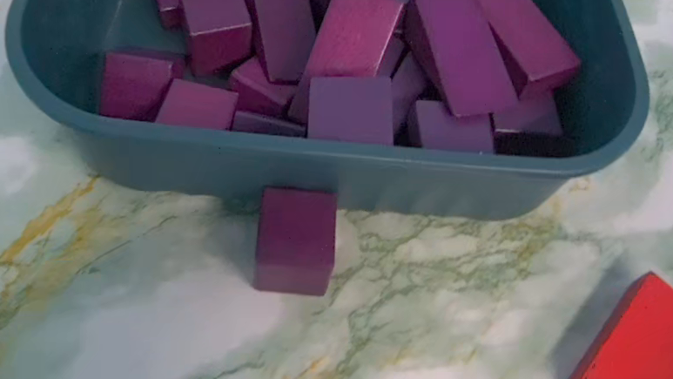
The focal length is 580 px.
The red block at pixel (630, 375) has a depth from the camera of 9 in.
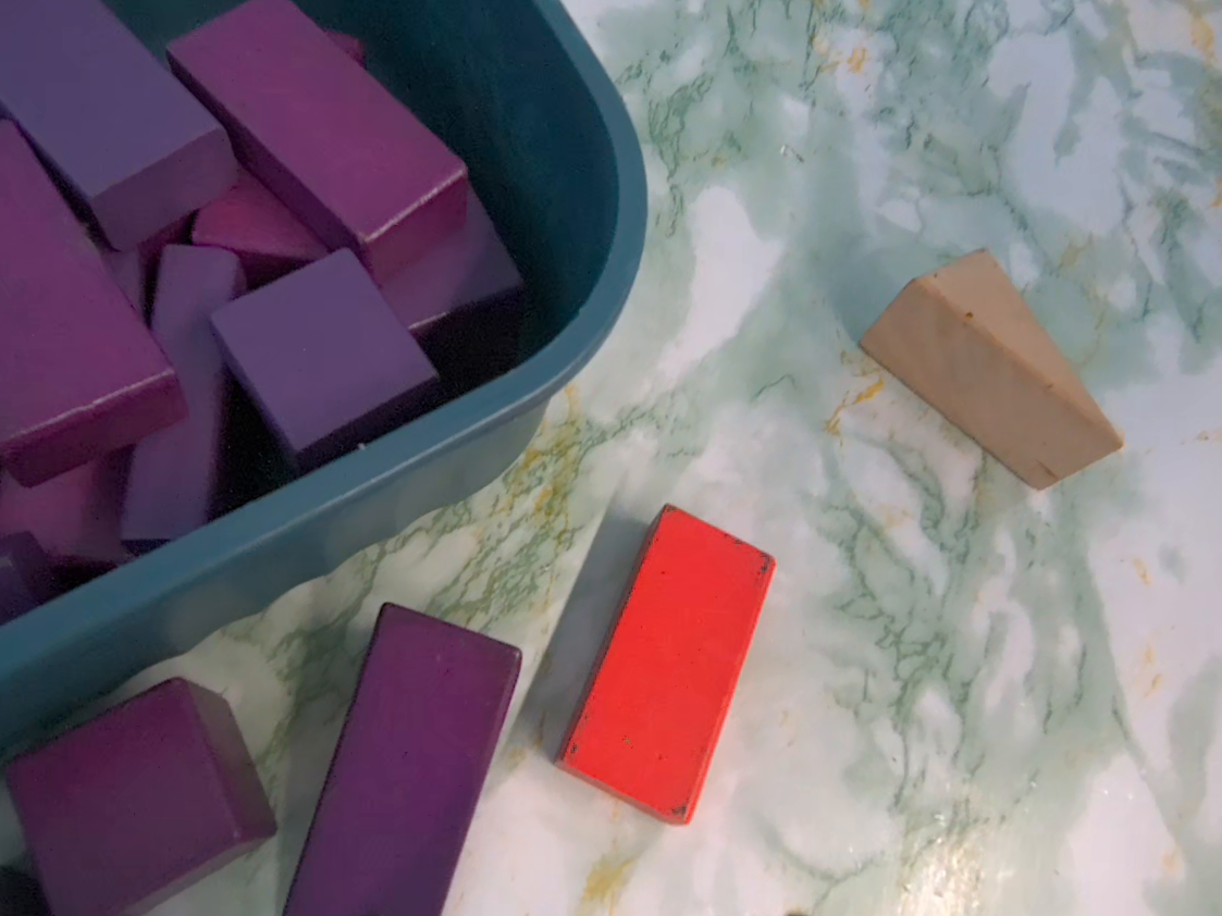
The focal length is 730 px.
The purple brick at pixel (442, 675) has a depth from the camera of 6 in.
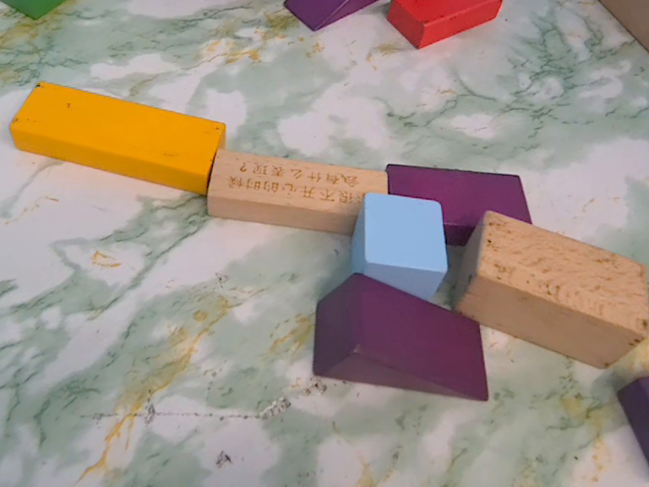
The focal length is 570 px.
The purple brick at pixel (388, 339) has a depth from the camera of 8 in.
